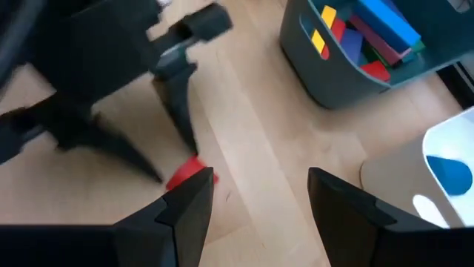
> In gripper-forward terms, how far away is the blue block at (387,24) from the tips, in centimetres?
17.7 centimetres
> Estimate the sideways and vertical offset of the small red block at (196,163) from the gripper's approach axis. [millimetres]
47 millimetres left; 41 millimetres down
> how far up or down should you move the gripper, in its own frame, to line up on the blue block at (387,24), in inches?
3.0 inches up
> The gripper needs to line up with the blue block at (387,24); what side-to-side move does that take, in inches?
5.7 inches right
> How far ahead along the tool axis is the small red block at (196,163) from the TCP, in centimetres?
9.2 centimetres
